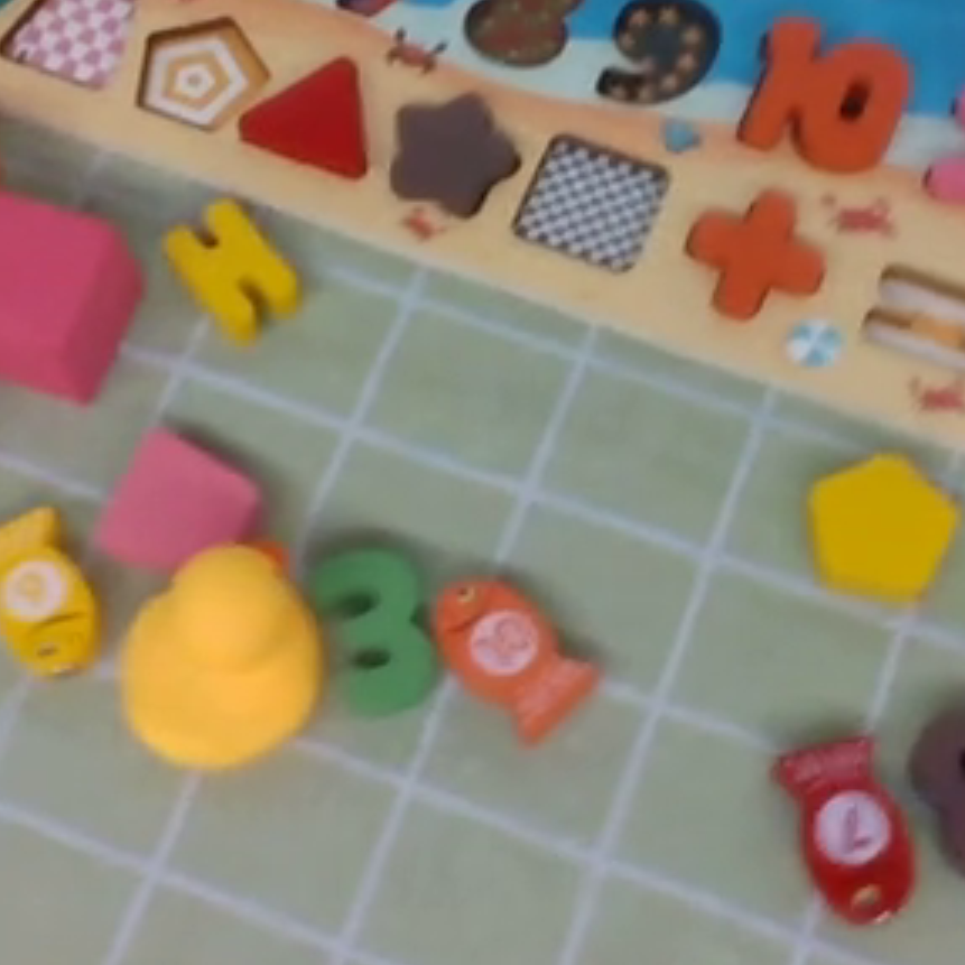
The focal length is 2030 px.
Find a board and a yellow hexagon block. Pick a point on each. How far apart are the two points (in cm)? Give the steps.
Board: at (761, 75), depth ≈ 57.4 cm
Yellow hexagon block: at (879, 516), depth ≈ 50.3 cm
Difference in the image plane ≈ 12.0 cm
Depth difference = 57.4 - 50.3 = 7.1 cm
Total distance = √(difference in the image plane² + depth difference²) = √(12.0² + 7.1²) = 13.9 cm
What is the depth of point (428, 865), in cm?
48.3
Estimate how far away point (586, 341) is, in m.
0.540
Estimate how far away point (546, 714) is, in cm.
48.9
